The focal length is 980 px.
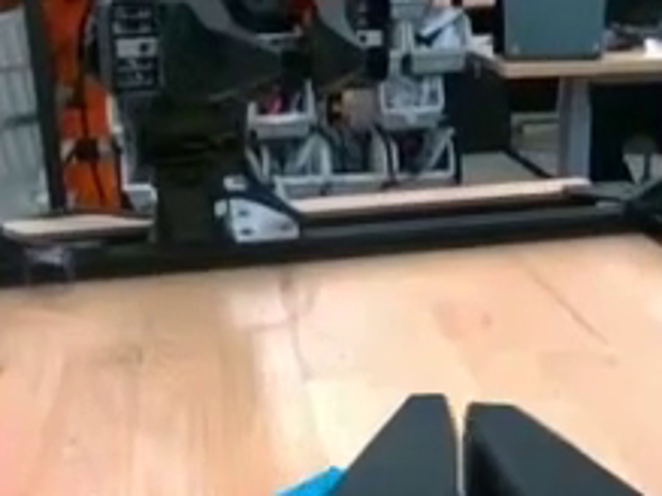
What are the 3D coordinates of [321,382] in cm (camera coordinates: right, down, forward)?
(-0.5, 7.6, 55.2)

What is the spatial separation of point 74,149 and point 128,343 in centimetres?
219.2

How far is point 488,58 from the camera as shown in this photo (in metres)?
2.25

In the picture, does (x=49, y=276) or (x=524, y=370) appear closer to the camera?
(x=524, y=370)

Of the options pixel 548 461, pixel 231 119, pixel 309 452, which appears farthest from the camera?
pixel 231 119

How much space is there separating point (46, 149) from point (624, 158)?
60.97 inches

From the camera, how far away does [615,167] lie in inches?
101.22

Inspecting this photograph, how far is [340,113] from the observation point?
2.40 m

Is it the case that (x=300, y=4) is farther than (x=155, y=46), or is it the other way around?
(x=300, y=4)

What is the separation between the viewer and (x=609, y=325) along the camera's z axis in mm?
609

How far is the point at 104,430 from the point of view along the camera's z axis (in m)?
0.51

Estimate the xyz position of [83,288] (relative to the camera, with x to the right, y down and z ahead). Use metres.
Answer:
(-0.181, 0.030, 0.722)

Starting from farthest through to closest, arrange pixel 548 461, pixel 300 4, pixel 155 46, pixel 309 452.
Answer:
pixel 300 4 > pixel 155 46 > pixel 309 452 > pixel 548 461

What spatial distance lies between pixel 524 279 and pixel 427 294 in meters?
0.08

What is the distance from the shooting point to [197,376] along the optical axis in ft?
1.87

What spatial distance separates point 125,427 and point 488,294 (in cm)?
27.1

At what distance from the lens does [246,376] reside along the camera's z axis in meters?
0.57

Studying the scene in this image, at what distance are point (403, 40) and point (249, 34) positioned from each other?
1.76 meters

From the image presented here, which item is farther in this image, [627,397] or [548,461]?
[627,397]

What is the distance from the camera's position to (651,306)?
633 millimetres

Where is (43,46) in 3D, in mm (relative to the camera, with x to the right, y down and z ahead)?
(-745, -521, 2570)

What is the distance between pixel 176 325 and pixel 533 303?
0.24 m

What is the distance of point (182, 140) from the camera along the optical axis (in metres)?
0.72
